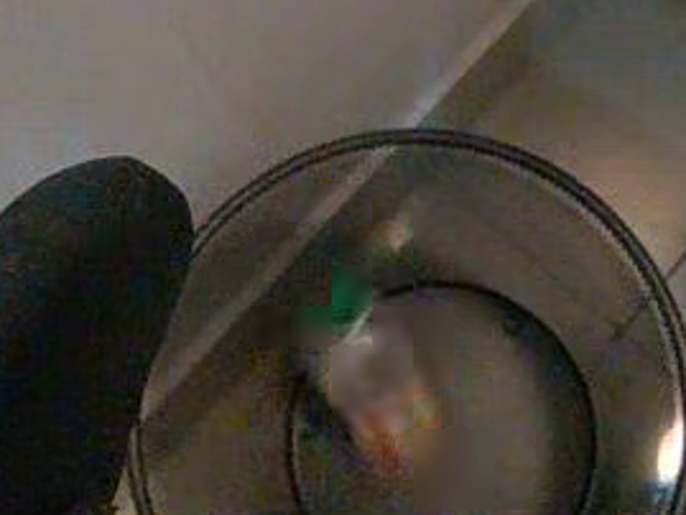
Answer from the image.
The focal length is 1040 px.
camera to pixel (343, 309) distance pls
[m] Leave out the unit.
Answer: 0.69
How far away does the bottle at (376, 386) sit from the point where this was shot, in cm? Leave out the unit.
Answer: 70
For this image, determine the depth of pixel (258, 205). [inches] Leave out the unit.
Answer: 21
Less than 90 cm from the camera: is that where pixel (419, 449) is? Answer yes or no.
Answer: Yes.
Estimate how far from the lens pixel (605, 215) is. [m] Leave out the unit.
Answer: 0.51
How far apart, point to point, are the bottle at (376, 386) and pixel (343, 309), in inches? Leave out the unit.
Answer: 2
